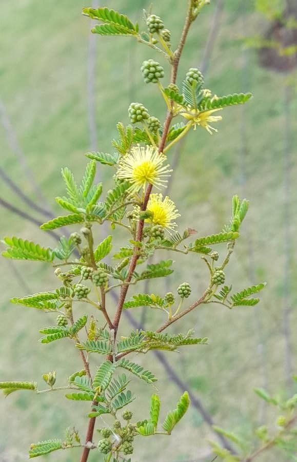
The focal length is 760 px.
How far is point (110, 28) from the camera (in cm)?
30.0
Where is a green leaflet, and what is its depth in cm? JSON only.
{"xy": [111, 18], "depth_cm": 29.4}
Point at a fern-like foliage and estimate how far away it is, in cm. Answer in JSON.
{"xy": [224, 101], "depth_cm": 29.8}
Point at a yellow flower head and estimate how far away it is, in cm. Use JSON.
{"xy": [143, 168], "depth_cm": 29.8}
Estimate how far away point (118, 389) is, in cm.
31.2
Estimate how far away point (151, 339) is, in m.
0.31
